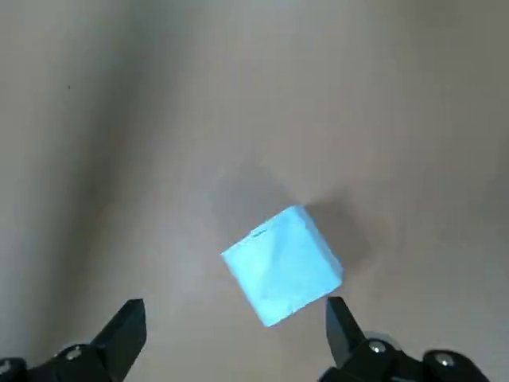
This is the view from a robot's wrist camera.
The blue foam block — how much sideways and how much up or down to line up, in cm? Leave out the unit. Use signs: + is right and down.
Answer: 2.8, -0.1
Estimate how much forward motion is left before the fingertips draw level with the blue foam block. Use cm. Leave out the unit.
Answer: 5.0
